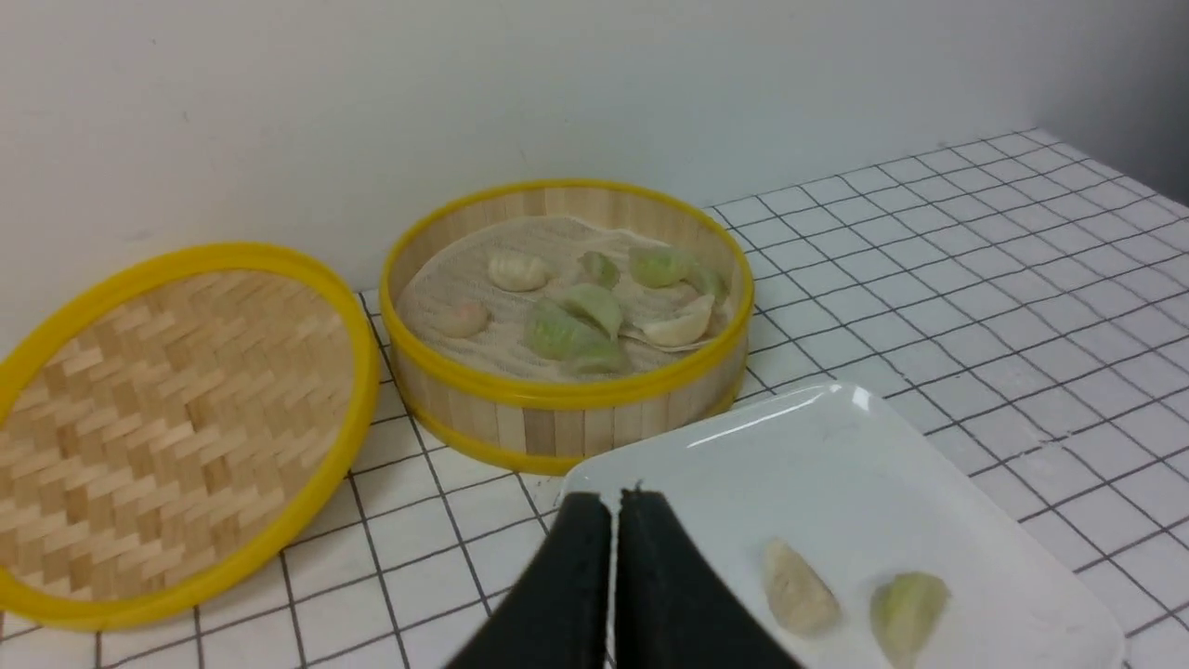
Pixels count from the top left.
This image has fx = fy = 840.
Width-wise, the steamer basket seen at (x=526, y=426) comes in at 0.26 metres.
